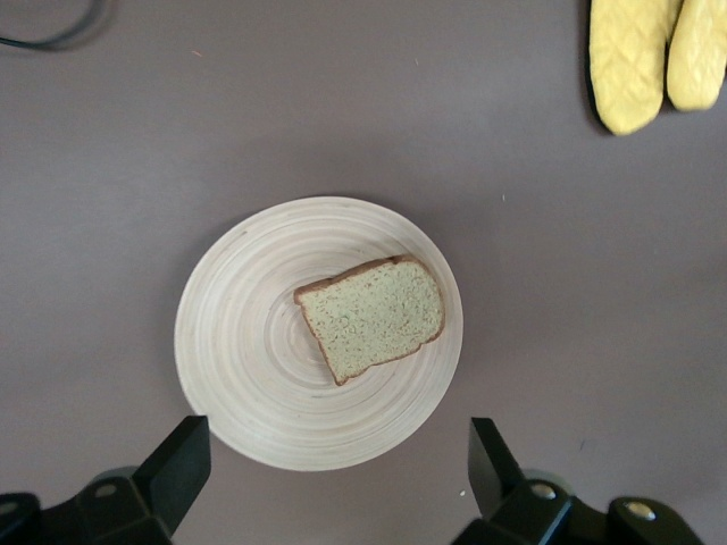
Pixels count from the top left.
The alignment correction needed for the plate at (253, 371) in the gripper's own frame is 0.112 metres left and 0.066 metres down.
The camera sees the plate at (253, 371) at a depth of 0.473 metres.
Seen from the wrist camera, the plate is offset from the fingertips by 0.112 metres left.
